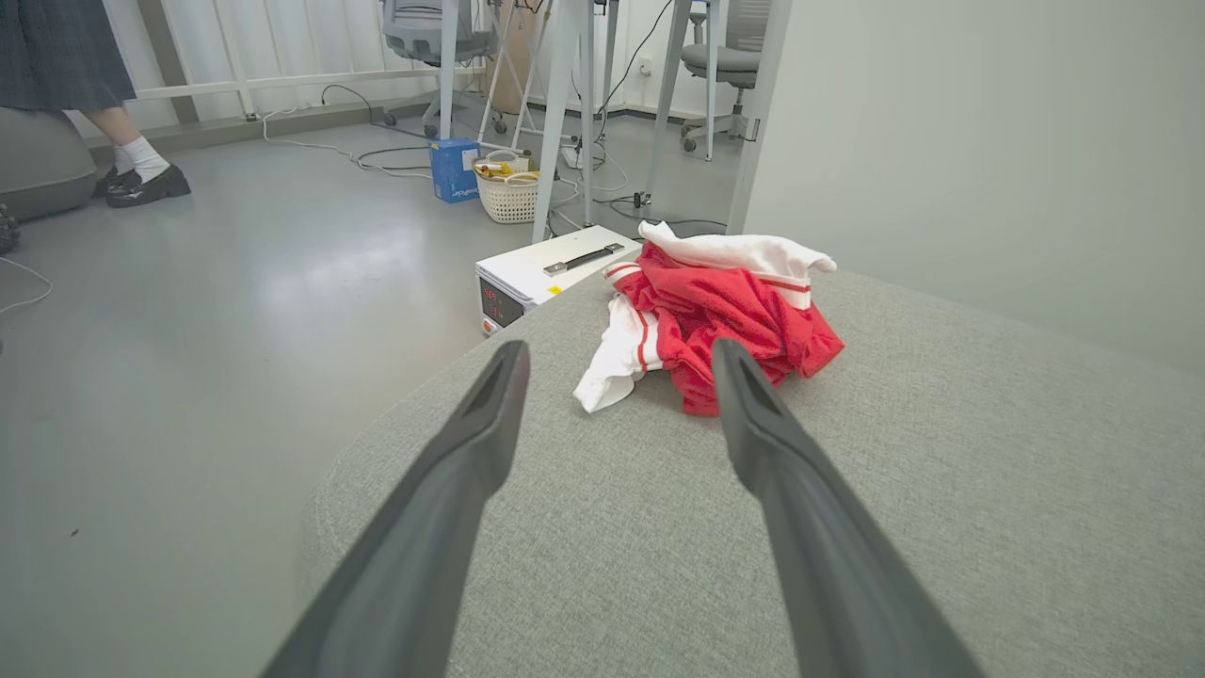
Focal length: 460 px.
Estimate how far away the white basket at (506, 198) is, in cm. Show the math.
Actual size ≈ 19.0 cm
Edges: (506, 161), (506, 223)
Apparent size = 223 - 161 = 62 px
Distance from the camera = focal length * actual size / apparent size = 460 * 19.0 / 62 = 141.0 cm
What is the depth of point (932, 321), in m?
0.39
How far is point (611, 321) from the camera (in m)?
0.37
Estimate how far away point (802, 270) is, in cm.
28.4
